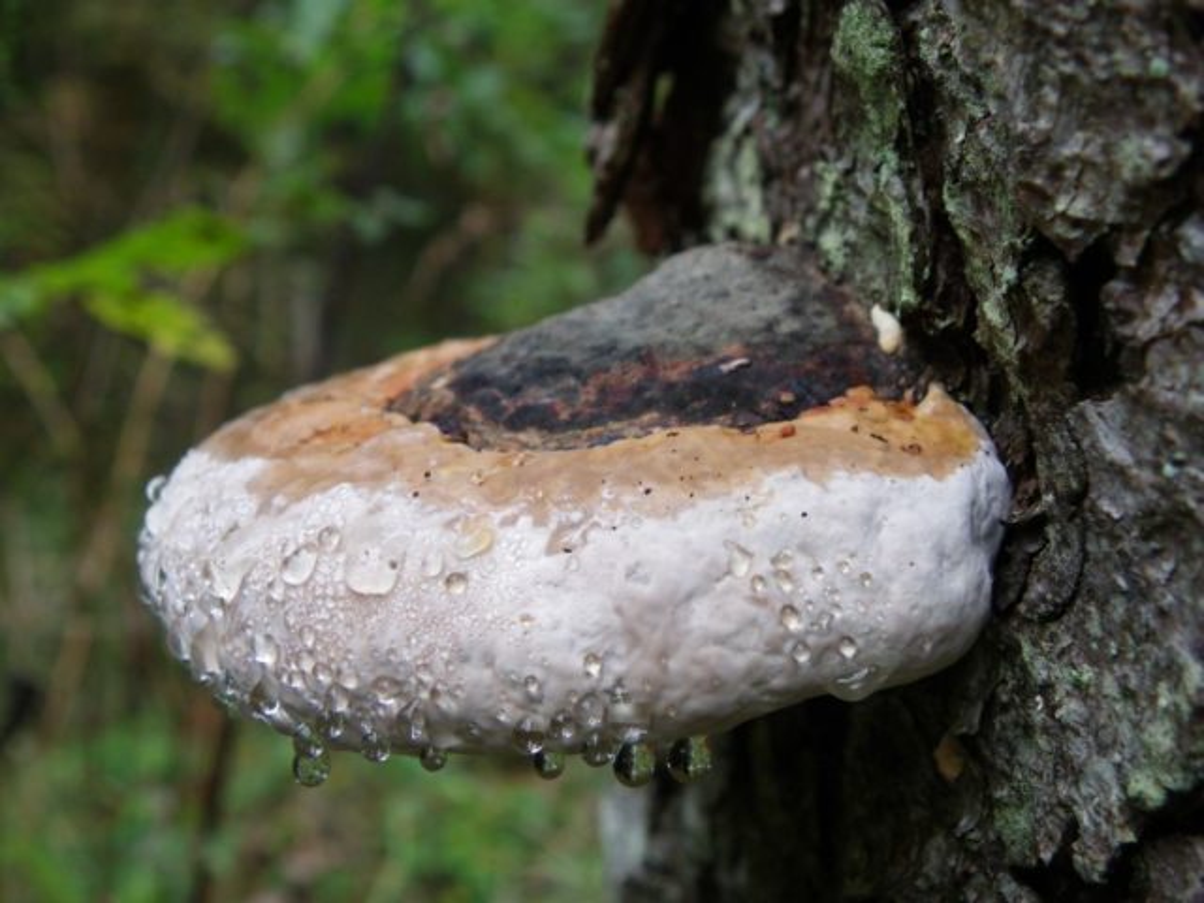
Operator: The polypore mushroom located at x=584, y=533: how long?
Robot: 12 cm
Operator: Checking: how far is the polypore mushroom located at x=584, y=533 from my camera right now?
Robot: 21 cm
